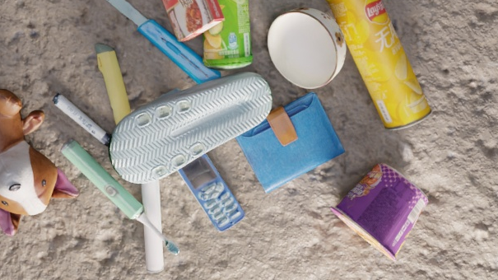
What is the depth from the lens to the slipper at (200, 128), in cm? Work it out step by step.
Edge pixels: (111, 164), (266, 81)
Physical span across the line of sight ≈ 24.6 cm
Span in the image = √((266 - 111)² + (164 - 81)²) = 176 px
Focal length ≈ 760 px
Depth = focal length · physical span / span in the image = 760 · 24.6 / 176 = 106.2 cm
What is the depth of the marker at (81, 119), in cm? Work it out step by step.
Edge pixels: (53, 96), (109, 143)
Physical span across the line of sight ≈ 10.6 cm
Span in the image = √((109 - 53)² + (143 - 96)²) = 73 px
Depth = focal length · physical span / span in the image = 760 · 10.6 / 73 = 110.4 cm
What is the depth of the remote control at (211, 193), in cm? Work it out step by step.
Edge pixels: (192, 161), (234, 225)
Physical span across the line of sight ≈ 11.1 cm
Span in the image = √((234 - 192)² + (225 - 161)²) = 77 px
Depth = focal length · physical span / span in the image = 760 · 11.1 / 77 = 109.6 cm
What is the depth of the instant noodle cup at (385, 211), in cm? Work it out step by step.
Edge pixels: (331, 208), (395, 258)
Physical span across the line of sight ≈ 11.4 cm
Span in the image = √((395 - 331)² + (258 - 208)²) = 81 px
Depth = focal length · physical span / span in the image = 760 · 11.4 / 81 = 107.0 cm
